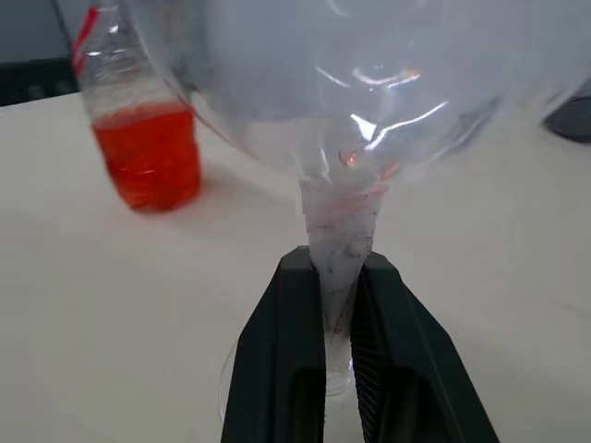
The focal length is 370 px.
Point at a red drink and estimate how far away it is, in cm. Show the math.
Pixel: (146, 140)
Opposite edges: (138, 107), (172, 208)
Size in the image = sqrt((172 - 138)**2 + (208 - 107)**2) = 107 px
Actual size ~ 7.6 cm
Distance from the camera = focal length * actual size / size in the image = 370 * 7.6 / 107 = 26.3 cm
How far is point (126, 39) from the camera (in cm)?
22.4
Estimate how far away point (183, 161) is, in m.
0.271
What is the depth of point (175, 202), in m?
0.276
